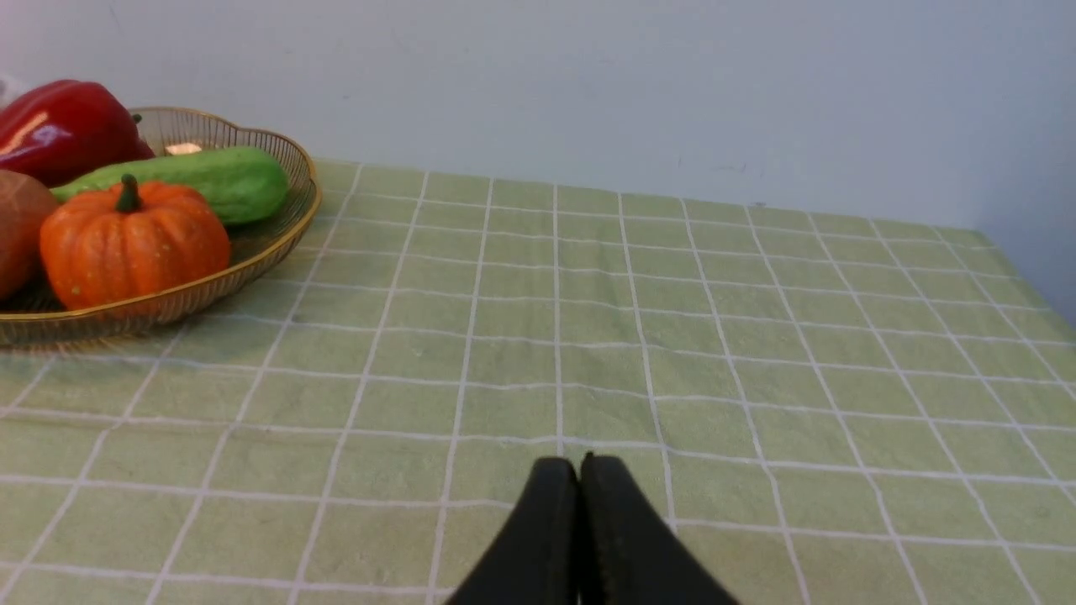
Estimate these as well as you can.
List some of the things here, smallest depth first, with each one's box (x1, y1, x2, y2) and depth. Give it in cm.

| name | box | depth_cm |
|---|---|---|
| brown wicker basket | [0, 107, 321, 347] | 32.7 |
| orange pumpkin | [40, 175, 230, 310] | 35.4 |
| orange pumpkin | [0, 170, 59, 301] | 36.9 |
| red bell pepper | [0, 80, 155, 187] | 41.2 |
| green cucumber | [51, 146, 289, 226] | 44.1 |

